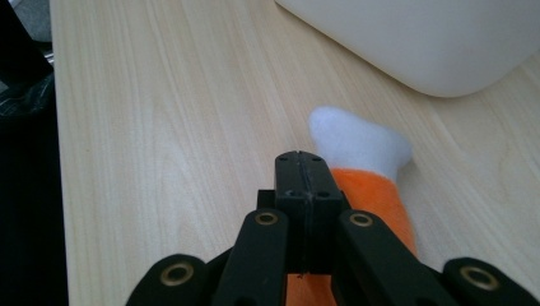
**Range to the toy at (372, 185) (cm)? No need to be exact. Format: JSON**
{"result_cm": 11}

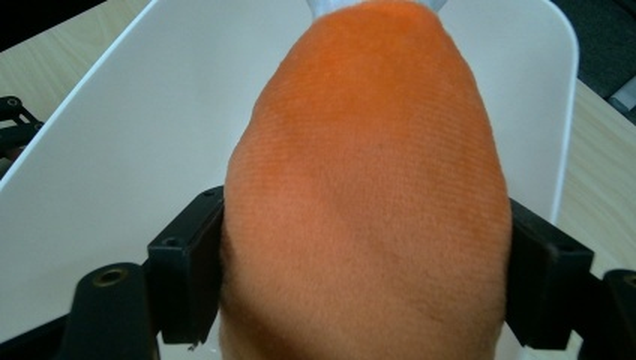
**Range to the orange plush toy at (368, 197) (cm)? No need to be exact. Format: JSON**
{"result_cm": 7}

